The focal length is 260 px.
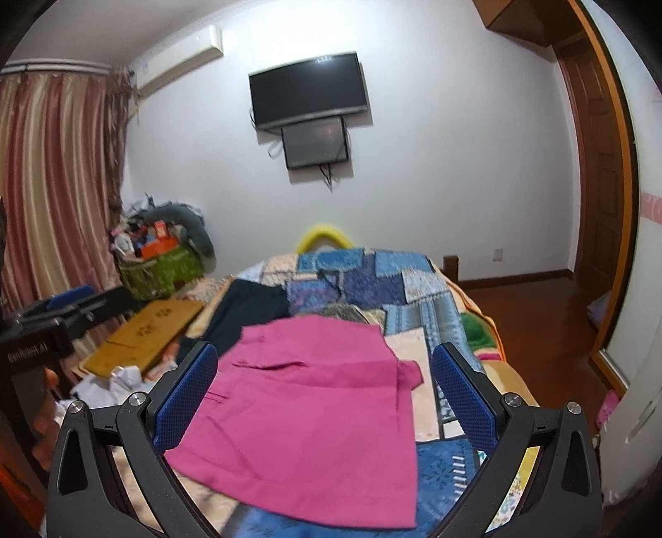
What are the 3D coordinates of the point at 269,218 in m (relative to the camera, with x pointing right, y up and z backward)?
(-0.375, 0.384, -1.715)

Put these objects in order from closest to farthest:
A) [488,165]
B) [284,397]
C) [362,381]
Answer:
1. [284,397]
2. [362,381]
3. [488,165]

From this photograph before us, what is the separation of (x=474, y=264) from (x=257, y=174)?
1659 millimetres

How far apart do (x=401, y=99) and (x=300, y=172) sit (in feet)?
2.740

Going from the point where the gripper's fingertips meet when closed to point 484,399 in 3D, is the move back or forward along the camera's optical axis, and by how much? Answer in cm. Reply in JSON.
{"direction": "back", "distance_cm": 6.1}

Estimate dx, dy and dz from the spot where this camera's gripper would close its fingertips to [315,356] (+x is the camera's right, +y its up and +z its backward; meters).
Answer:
(-0.015, -0.111, -0.312)

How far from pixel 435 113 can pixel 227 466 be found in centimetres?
183.7

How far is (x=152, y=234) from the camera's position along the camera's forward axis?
1525 millimetres

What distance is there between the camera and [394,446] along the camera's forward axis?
24.7cm

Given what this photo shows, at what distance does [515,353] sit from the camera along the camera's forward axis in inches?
40.75

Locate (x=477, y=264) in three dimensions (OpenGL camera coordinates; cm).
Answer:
(112.0, 7.4, -161.8)

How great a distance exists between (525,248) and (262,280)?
188.0 cm

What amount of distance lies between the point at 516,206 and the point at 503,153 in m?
0.393

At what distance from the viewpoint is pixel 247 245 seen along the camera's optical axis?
1.810m

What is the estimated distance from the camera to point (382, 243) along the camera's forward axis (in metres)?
1.671

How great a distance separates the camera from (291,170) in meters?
1.572

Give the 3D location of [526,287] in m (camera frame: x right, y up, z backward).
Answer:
(1.608, -0.103, -1.549)

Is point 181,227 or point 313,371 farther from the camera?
point 181,227

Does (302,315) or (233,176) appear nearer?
(302,315)

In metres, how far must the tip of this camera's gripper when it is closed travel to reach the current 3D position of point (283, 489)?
0.178

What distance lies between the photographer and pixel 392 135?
1396mm

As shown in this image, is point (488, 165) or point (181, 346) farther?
point (488, 165)

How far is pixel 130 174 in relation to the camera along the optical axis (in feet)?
5.617

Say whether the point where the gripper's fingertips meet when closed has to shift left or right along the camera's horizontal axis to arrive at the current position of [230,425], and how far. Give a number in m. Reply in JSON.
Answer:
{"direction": "left", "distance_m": 0.109}

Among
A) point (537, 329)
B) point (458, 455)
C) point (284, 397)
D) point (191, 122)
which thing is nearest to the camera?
point (458, 455)

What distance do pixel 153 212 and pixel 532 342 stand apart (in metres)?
2.678

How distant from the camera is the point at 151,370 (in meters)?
0.615
